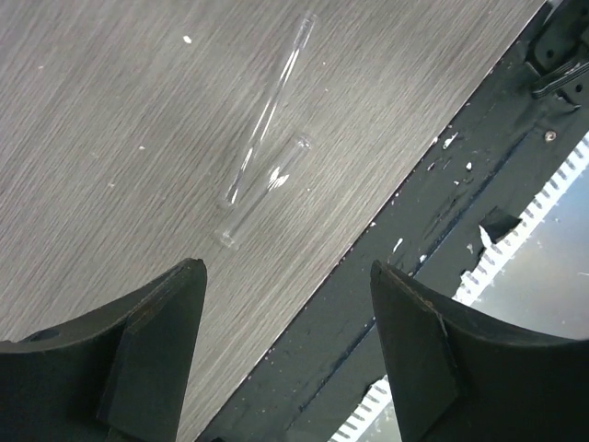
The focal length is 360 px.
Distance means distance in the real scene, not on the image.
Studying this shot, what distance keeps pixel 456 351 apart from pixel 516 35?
1.007ft

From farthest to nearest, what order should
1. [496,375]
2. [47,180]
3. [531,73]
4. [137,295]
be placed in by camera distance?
[531,73]
[47,180]
[137,295]
[496,375]

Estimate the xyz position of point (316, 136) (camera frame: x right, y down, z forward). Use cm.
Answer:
(1.6, -6.5, 27.3)

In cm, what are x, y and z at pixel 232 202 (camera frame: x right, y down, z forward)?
(-4.7, -1.6, 27.3)

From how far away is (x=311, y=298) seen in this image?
0.988ft

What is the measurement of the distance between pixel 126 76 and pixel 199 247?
12.9 cm

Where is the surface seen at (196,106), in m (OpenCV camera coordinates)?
(-0.070, -0.082, 0.254)

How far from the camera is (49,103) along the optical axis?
0.782 feet

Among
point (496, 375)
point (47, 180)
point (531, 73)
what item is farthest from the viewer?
point (531, 73)

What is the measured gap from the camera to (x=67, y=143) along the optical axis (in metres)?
0.24

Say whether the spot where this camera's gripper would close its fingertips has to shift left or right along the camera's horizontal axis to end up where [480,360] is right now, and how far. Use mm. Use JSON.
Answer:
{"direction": "right", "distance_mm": 37}

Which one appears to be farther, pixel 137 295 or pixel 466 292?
pixel 466 292

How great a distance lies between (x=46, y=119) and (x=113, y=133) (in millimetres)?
43

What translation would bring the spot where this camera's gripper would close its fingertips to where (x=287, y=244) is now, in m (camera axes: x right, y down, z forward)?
(-0.003, -0.001, 0.138)

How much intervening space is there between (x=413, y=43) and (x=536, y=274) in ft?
0.78

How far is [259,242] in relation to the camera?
283 mm

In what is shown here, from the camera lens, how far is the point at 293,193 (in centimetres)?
27.9

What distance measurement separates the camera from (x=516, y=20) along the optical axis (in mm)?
280

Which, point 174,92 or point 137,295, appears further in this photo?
point 174,92

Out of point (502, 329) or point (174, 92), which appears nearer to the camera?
point (502, 329)

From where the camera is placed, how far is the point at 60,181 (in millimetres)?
250

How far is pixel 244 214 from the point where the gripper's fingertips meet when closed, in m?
0.13

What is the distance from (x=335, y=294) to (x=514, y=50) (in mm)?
244

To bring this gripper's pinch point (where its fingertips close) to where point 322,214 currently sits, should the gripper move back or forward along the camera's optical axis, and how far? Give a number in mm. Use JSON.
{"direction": "forward", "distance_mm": 137}

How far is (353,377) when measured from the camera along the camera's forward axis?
0.32m

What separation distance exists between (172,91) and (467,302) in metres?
0.30

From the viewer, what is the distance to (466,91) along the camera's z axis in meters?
0.28
